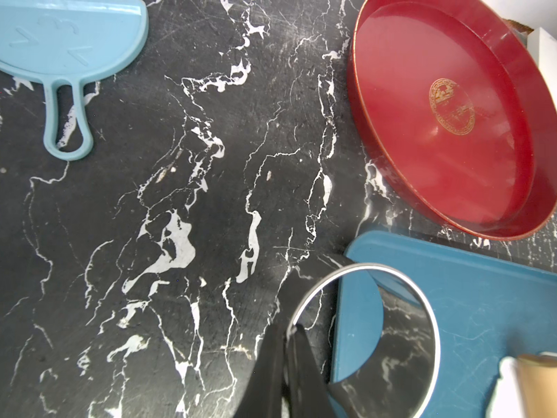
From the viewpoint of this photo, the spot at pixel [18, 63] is 16.5 centimeters away.
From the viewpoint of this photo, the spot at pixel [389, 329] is 13.1 centimeters away.
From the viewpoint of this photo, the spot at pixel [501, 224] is 25.1 centimeters away.
